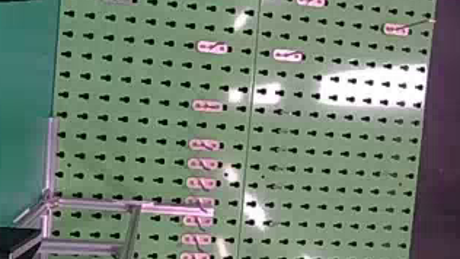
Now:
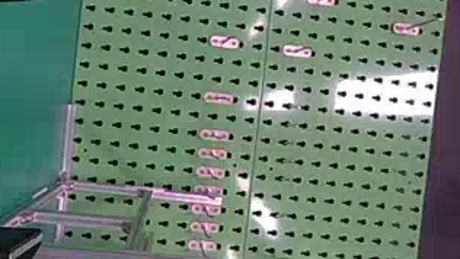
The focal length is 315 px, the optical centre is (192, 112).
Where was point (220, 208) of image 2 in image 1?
[212, 219]
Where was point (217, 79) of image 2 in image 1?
[205, 86]
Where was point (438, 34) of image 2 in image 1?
[428, 34]
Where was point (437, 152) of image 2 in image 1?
[427, 154]
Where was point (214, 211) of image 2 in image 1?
[206, 222]
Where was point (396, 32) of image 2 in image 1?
[386, 33]
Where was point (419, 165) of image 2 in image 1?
[410, 167]
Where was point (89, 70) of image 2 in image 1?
[70, 80]
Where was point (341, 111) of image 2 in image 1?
[332, 115]
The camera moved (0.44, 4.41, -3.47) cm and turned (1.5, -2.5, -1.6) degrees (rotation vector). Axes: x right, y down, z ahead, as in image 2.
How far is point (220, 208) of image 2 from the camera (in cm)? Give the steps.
In image 1: (212, 219)
Lens distortion: small
With the camera's turn undone = (212, 219) rotated by (-1.5, 2.5, 1.6) degrees = (223, 229)
Parallax in y = 229 − 208 = 21 px
Pixels from centre = 229 − 112 = 117 px
Depth = (focal length × move down − pixels from centre × move ahead) ÷ parallax = (315 × 4.41 − 117 × (-3.47)) ÷ 21 = (1389.15 − (-405.99)) ÷ 21 = 1795.14 ÷ 21 = 85.5 cm
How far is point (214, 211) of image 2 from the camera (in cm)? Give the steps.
In image 1: (206, 222)
Lens distortion: small
With the camera's turn undone = (206, 222) rotated by (-1.5, 2.5, 1.6) degrees = (217, 232)
Parallax in y = 232 − 211 = 21 px
Pixels from centre = 232 − 112 = 120 px
Depth = (focal length × move down − pixels from centre × move ahead) ÷ parallax = (315 × 4.41 − 120 × (-3.47)) ÷ 21 = (1389.15 − (-416.4)) ÷ 21 = 1805.55 ÷ 21 = 86.0 cm
